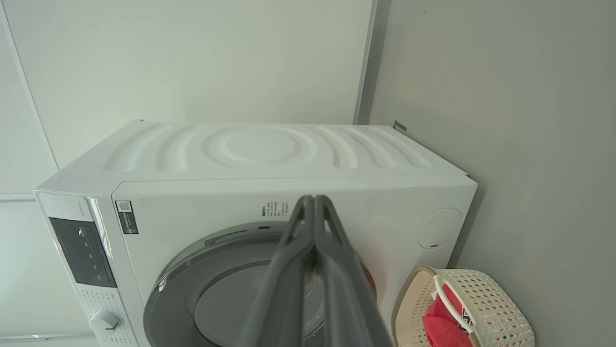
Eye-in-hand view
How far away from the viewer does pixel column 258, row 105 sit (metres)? 1.00
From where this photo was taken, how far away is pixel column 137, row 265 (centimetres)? 41
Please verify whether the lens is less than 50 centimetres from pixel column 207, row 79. No
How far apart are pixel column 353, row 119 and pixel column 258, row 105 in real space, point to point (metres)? 0.37
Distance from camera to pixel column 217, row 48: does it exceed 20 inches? Yes
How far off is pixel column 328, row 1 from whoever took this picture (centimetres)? 95
